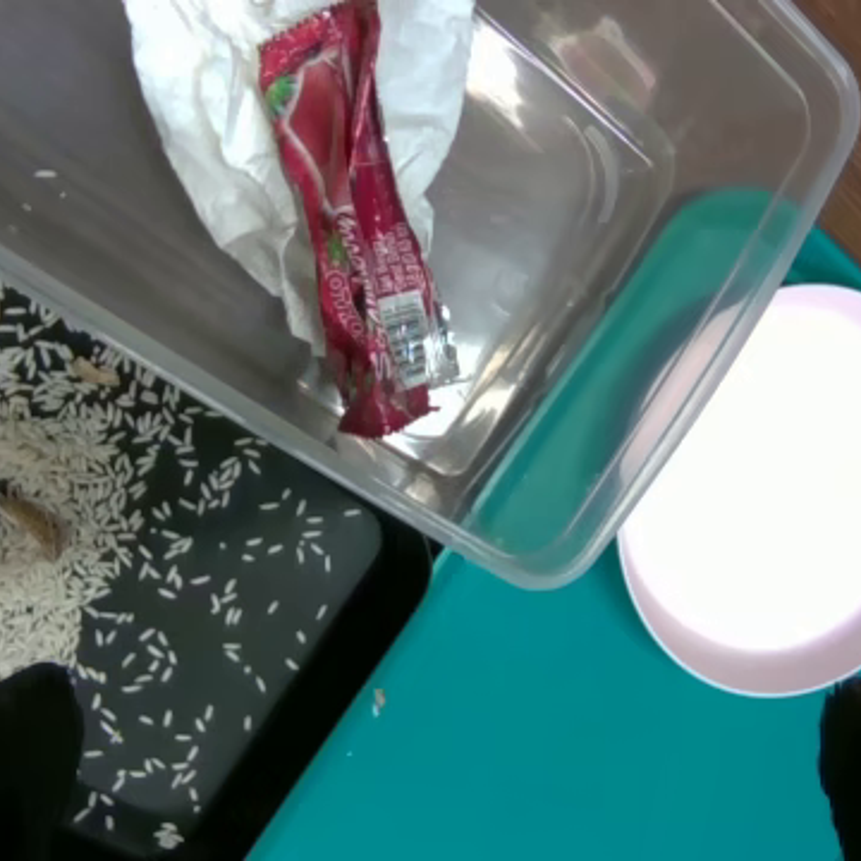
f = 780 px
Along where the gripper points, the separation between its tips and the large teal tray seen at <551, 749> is 17.9 cm.
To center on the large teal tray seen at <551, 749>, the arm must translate right.
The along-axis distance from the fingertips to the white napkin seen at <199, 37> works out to 19.6 cm.
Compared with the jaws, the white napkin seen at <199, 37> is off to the left.
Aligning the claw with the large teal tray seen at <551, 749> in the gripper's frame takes 4.3 cm right and 20.9 cm down.
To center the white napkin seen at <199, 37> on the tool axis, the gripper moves 7.9 cm left and 7.7 cm up.
